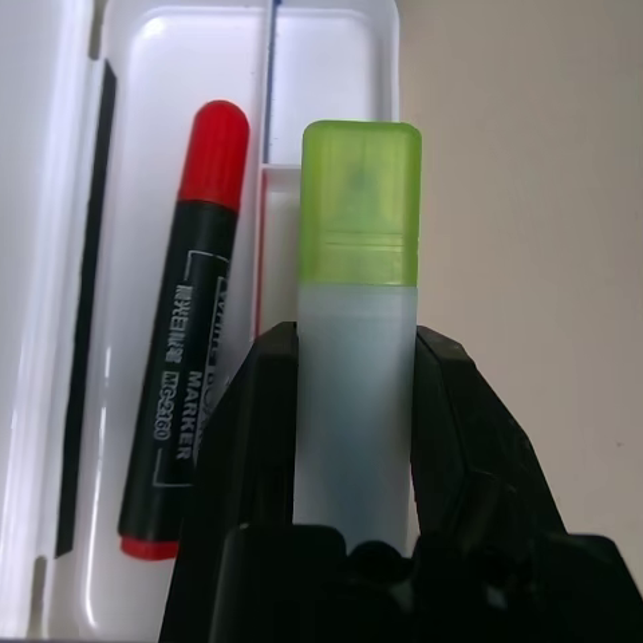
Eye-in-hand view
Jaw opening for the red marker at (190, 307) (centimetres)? Close to 1.7 centimetres.
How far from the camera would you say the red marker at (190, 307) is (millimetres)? I'd estimate 139 millimetres.
